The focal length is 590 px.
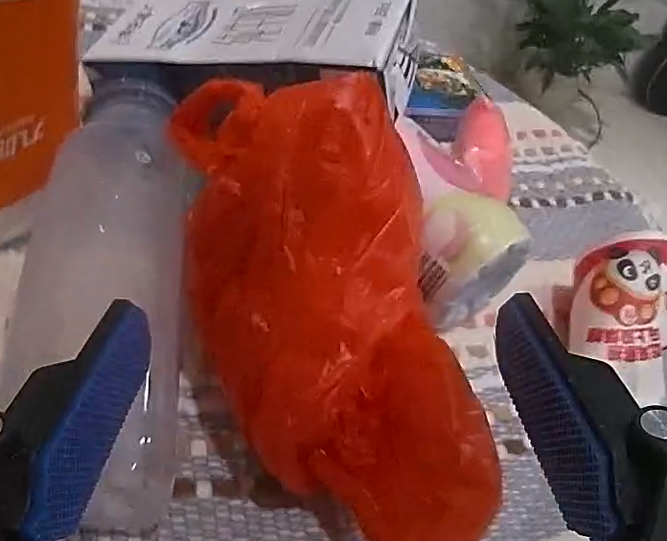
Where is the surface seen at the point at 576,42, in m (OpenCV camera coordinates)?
(0.745, -0.663, 1.581)

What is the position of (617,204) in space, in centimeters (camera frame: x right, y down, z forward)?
(16.7, -3.3, 31.8)

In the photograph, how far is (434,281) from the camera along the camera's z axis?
20.0cm

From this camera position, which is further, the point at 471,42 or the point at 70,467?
the point at 471,42

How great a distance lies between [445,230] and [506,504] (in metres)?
0.101

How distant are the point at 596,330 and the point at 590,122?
2003mm

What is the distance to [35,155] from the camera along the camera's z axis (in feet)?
0.561

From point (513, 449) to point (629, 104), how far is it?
2407 mm

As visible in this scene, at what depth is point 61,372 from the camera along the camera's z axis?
89 mm

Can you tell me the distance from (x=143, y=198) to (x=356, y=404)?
0.084m

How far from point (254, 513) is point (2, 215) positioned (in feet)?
0.417

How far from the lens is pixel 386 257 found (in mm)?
147

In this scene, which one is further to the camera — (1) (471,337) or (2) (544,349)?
(1) (471,337)

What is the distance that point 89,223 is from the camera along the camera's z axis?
153 millimetres

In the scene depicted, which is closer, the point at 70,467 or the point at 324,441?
the point at 70,467

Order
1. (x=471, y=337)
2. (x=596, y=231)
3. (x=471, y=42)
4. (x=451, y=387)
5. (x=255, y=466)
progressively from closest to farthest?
(x=451, y=387), (x=255, y=466), (x=471, y=337), (x=596, y=231), (x=471, y=42)

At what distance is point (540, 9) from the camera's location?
1648 millimetres

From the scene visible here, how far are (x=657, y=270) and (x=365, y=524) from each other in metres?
0.162

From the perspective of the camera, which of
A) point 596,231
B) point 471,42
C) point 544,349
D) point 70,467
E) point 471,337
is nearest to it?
point 70,467

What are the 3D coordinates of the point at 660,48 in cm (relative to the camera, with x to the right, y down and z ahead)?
(138.2, -86.6, 206.3)

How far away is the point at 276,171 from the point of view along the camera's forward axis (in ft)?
0.456

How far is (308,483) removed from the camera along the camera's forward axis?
0.157 meters

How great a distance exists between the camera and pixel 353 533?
173 mm
